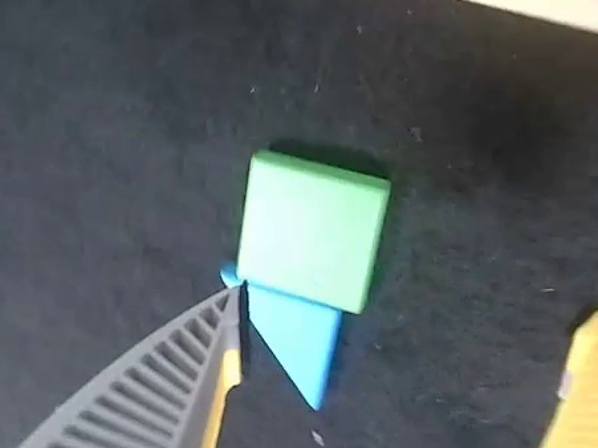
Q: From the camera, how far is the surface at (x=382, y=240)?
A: 161mm
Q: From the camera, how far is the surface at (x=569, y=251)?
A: 148mm
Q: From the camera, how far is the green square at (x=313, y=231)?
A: 156mm
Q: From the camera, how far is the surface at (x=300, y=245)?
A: 158mm
